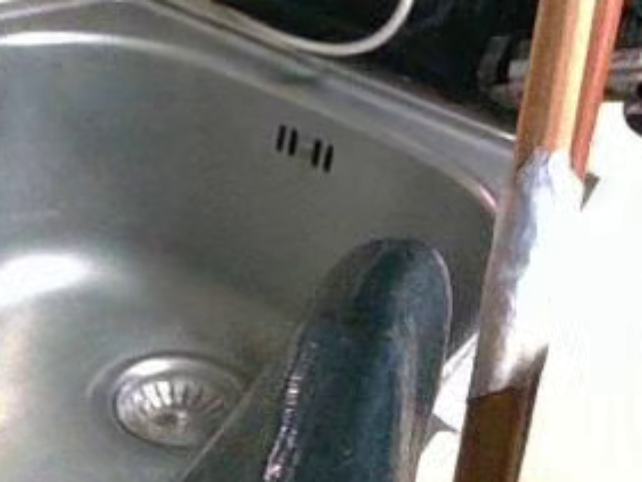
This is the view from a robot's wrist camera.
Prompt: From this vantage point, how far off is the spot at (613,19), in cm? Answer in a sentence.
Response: The spot at (613,19) appears at a camera distance of 9.8 centimeters.

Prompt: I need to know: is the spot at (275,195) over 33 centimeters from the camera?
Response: yes

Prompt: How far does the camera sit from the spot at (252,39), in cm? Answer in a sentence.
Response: Measured from the camera, the spot at (252,39) is 63.9 centimeters away.

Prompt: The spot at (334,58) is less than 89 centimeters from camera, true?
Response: yes

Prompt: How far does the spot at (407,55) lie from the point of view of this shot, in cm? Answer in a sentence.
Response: The spot at (407,55) lies at roughly 62.1 centimeters from the camera.

